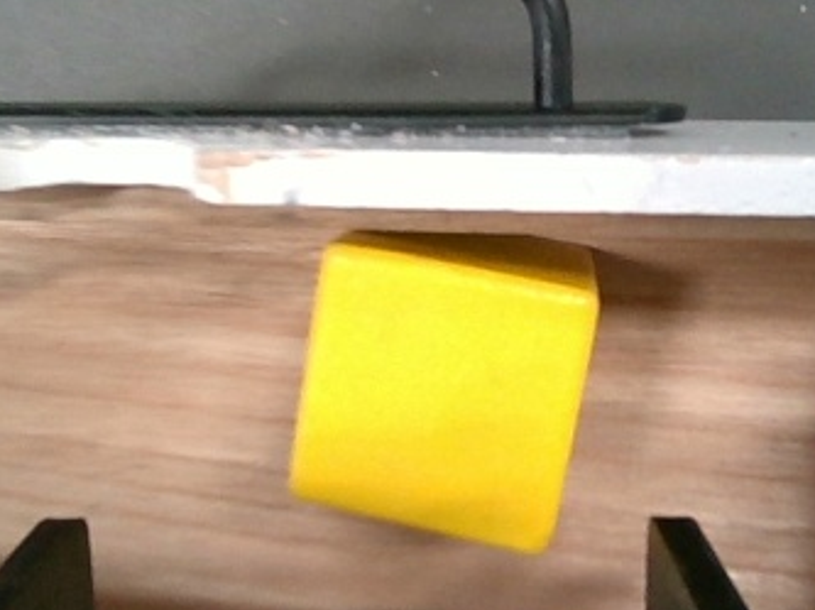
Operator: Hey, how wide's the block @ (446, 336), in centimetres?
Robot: Roughly 4.9 centimetres
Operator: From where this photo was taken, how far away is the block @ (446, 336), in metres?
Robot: Roughly 0.168 metres
